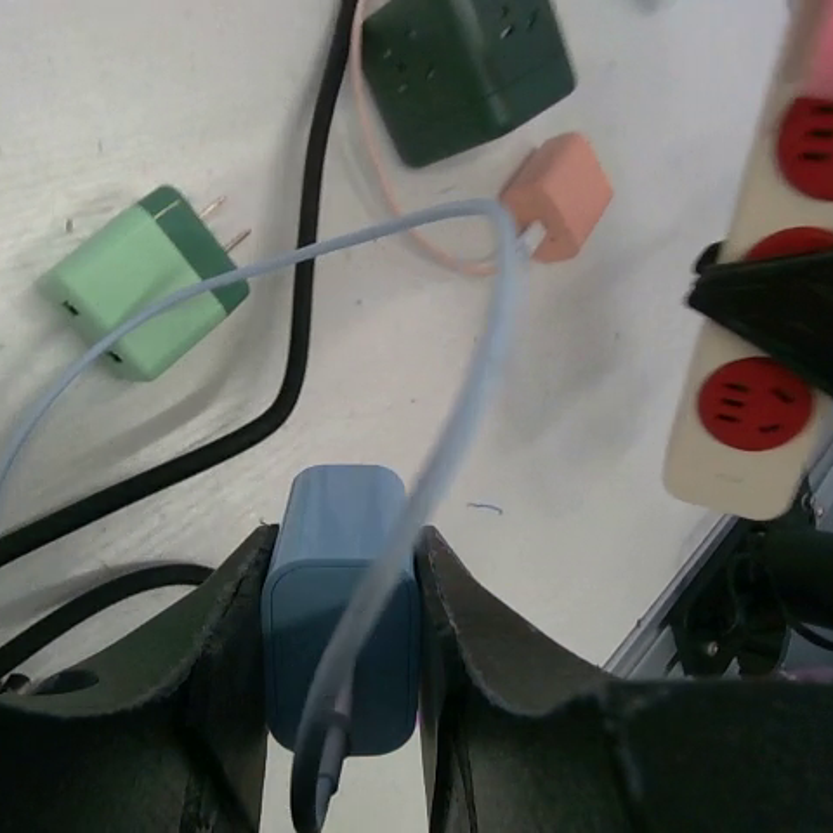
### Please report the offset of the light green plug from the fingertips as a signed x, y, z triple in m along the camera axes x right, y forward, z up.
[-0.057, 0.041, 0.073]

